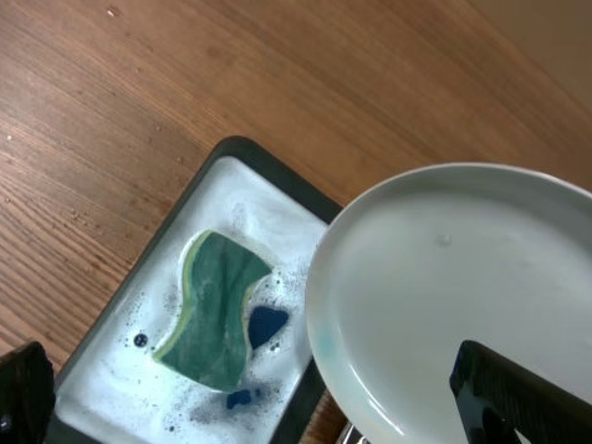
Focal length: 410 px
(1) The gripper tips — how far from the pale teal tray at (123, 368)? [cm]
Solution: The separation between the fingertips and the pale teal tray at (123, 368) measures 25.7 centimeters.
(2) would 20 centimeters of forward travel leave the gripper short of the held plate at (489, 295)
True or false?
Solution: false
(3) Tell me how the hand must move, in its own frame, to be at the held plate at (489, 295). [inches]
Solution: Measured from the fingertips in the gripper frame, the held plate at (489, 295) lies 4.9 inches to the right, 2.2 inches down and 4.0 inches forward.
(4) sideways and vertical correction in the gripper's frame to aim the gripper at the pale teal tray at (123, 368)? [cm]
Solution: To line the gripper up with the pale teal tray at (123, 368) in its own frame, it should move 10.2 centimeters to the left and 17.2 centimeters down.
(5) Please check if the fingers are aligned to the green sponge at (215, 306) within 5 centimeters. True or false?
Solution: false
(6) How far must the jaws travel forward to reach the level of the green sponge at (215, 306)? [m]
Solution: In the pointing direction, the distance still to close between the jaws and the green sponge at (215, 306) is 0.189 meters.
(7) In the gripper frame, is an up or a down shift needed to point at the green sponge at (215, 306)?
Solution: In the tool frame, the vertical direction toward the green sponge at (215, 306) is down.
